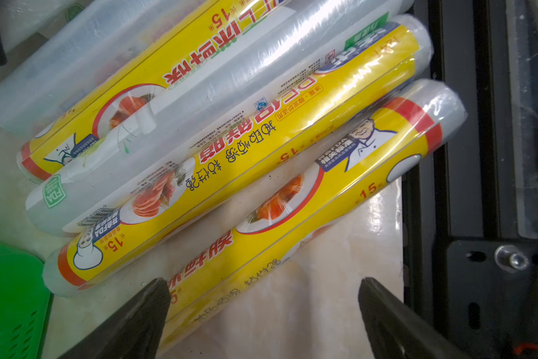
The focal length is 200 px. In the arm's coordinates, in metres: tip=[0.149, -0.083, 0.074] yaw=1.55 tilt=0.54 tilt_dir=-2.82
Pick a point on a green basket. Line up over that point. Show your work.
Green basket: at (20, 320)
Going straight down, the gripper lands at: (271, 263)
Offset right in the picture ≈ -0.222 m
Offset up in the picture ≈ -0.063 m
Picture right, in the arm's axes = (cos(yaw), sin(yaw)) = (cos(1.55), sin(1.55)) = (0.021, 1.000)
Picture up, in the arm's axes = (-sin(yaw), cos(yaw)) = (-1.000, 0.021)
Move = offset right × picture right + offset up × picture up = -0.222 × (0.021, 1.000) + (-0.063) × (-1.000, 0.021) = (0.058, -0.223) m
New position = tip + move = (0.149, -0.083) + (0.058, -0.223) = (0.207, -0.306) m
Distance to move = √(0.058² + (-0.223)²) = 0.230 m
Lined up before the move (within 0.02 m)? 0.230 ≥ 0.02, so no
